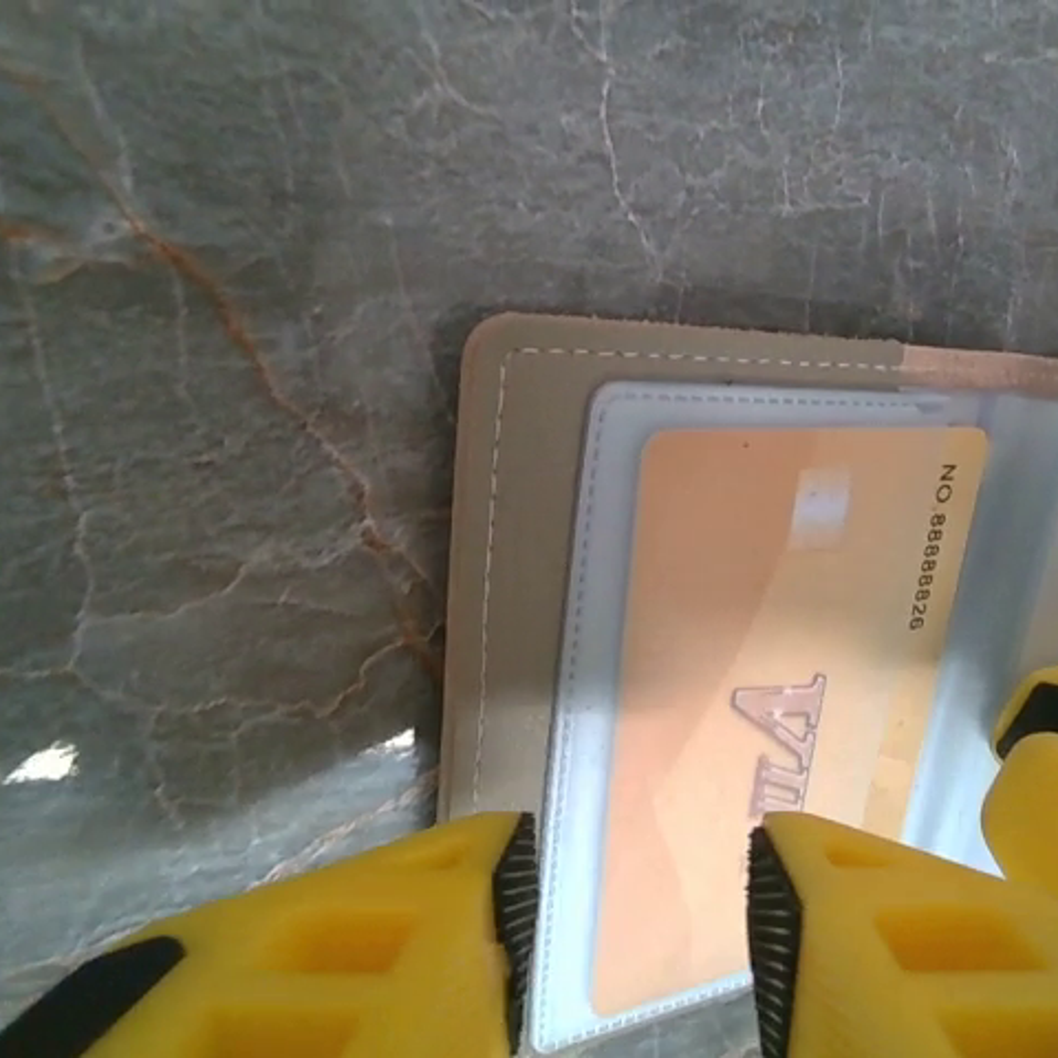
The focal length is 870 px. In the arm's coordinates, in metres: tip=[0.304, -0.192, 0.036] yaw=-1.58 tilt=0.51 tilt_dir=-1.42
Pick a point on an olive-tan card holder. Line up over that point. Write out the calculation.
Olive-tan card holder: at (510, 574)
Where the gripper would land: (575, 767)
Gap right in the image ≈ -0.005 m
Gap up in the image ≈ 0.026 m
Image right, in the arm's axes = (cos(yaw), sin(yaw)) = (cos(-1.58), sin(-1.58)) = (-0.009, -1.000)
Image up, in the arm's axes = (-sin(yaw), cos(yaw)) = (1.000, -0.009)
Move = gap right × image right + gap up × image up = -0.005 × (-0.009, -1.000) + 0.026 × (1.000, -0.009) = (0.026, 0.005) m
Target = tip + move = (0.304, -0.192) + (0.026, 0.005) = (0.330, -0.187) m
Length of the move = √(0.026² + 0.005²) = 0.026 m
Lined up before the move (within 0.02 m)? 0.026 ≥ 0.02, so no
